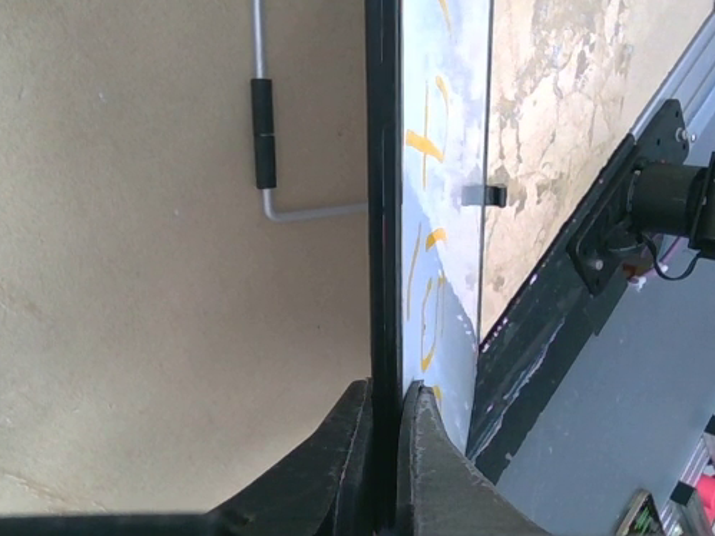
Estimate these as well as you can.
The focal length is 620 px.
- In this picture, how far from the camera is the surface at (616, 69)? [centimeters] Roughly is fine.
- Approx. 51 cm
- What's the camera's distance to the surface at (198, 205)? [centimeters] Roughly is fine.
- Approx. 30 cm
- What's the depth of the surface at (646, 413) in this frame? [centimeters] Roughly is fine.
- Approx. 68 cm
